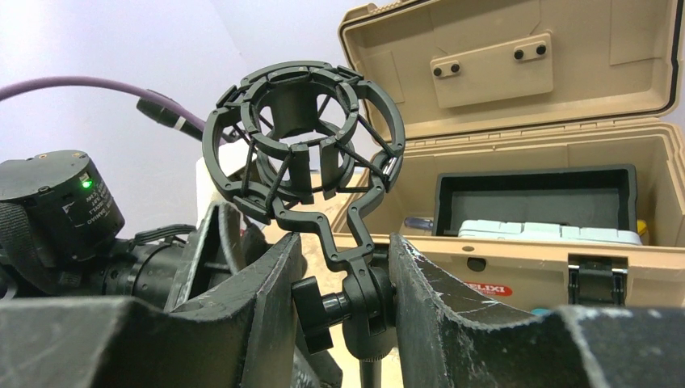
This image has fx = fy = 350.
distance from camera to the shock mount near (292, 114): 17.5 cm.
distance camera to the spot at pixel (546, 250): 37.7 cm.
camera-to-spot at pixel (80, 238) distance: 21.4 cm.
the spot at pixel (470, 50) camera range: 53.8 cm.
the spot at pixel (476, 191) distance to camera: 61.7 cm.
